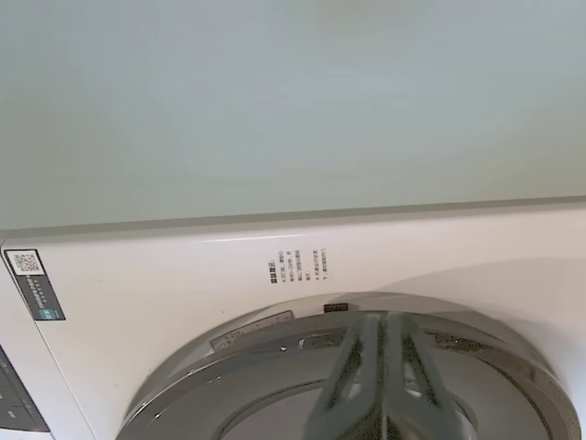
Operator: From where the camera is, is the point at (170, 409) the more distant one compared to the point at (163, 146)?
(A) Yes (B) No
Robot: (A) Yes
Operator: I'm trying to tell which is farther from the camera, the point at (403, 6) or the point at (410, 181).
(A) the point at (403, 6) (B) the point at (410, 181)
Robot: (B) the point at (410, 181)
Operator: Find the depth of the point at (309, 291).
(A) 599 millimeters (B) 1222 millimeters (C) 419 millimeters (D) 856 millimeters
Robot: (C) 419 millimeters
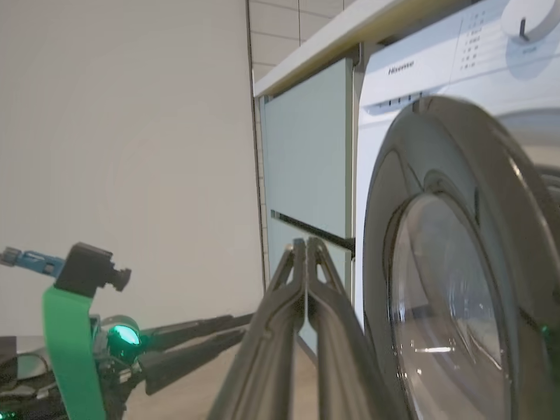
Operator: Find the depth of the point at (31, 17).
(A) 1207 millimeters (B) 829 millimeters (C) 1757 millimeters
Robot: (B) 829 millimeters
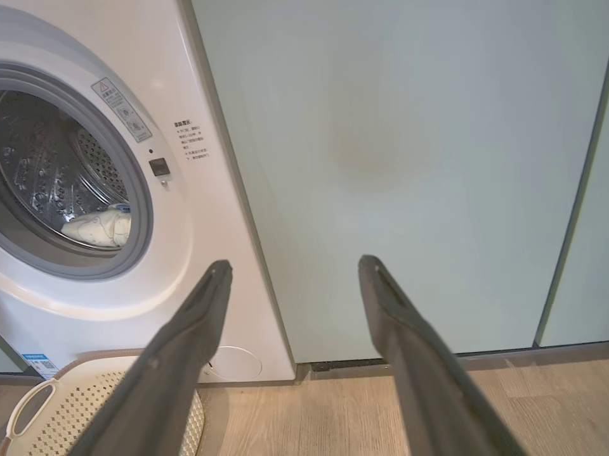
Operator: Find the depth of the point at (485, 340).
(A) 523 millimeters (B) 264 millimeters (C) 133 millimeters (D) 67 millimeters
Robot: (A) 523 millimeters
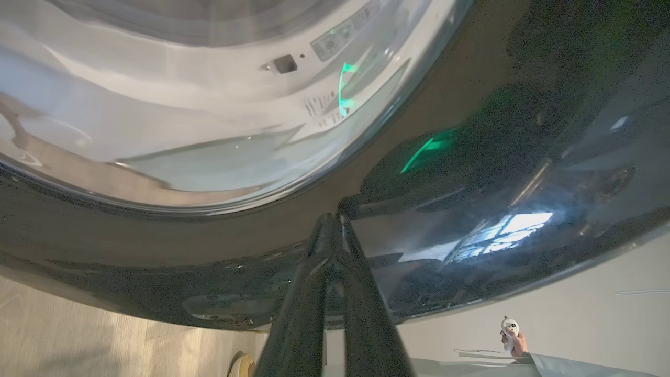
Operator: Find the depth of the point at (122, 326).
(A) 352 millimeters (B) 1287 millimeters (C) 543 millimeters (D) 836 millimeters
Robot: (C) 543 millimeters
